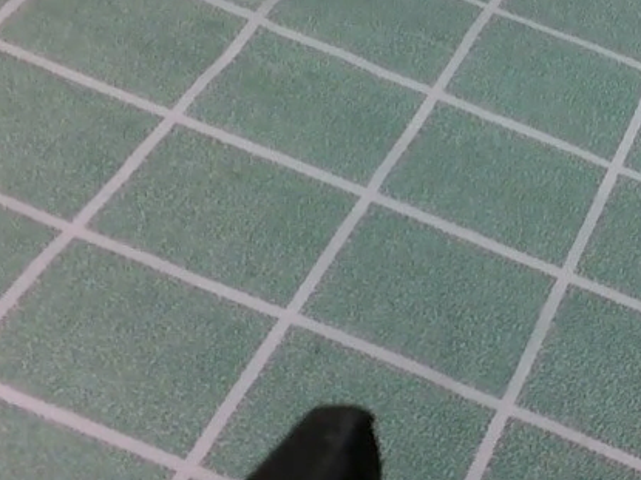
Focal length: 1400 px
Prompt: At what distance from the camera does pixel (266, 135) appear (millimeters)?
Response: The camera is 316 millimeters from pixel (266, 135).

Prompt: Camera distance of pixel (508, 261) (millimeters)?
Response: I'd say 299 millimeters.

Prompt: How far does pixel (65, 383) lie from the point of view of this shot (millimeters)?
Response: Approximately 268 millimeters.

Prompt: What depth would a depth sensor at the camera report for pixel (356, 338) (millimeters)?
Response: Close to 280 millimeters.

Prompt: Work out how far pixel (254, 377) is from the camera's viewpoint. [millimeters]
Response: Close to 273 millimeters.

